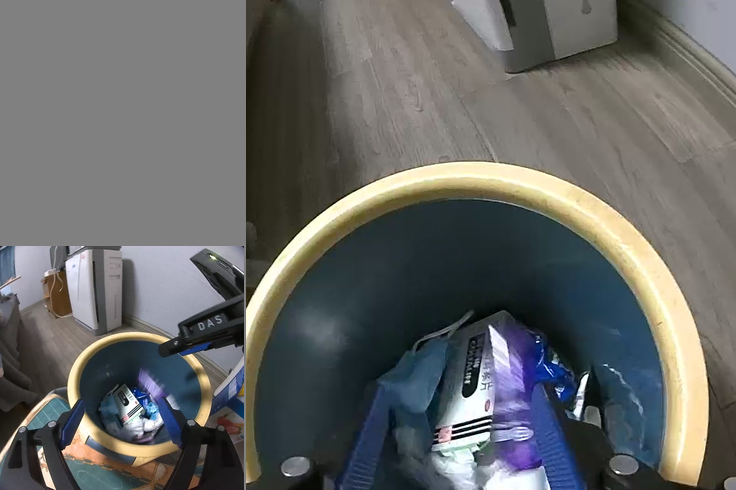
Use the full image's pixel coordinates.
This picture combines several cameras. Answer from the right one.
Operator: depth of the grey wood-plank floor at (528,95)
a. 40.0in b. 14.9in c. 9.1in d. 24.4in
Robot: d.
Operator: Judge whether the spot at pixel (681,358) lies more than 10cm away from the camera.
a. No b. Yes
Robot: b.
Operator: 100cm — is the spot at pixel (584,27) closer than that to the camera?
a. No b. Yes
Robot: b.
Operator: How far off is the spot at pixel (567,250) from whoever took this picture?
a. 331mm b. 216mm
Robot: b.
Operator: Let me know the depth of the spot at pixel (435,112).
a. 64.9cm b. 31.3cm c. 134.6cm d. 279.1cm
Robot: a.
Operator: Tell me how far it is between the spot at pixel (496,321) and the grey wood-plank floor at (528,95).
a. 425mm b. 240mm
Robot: a.
